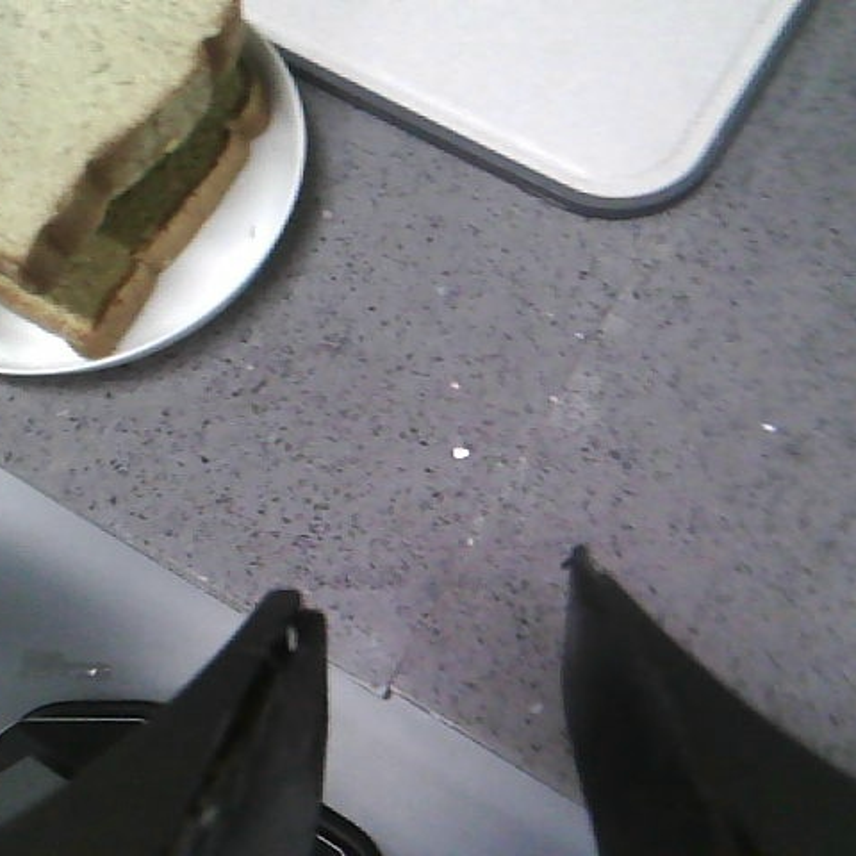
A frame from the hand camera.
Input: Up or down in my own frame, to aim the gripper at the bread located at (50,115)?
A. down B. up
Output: B
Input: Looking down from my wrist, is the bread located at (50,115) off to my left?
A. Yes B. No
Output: A
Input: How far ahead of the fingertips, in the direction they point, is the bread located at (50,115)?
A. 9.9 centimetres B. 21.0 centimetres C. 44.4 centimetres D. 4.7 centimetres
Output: B
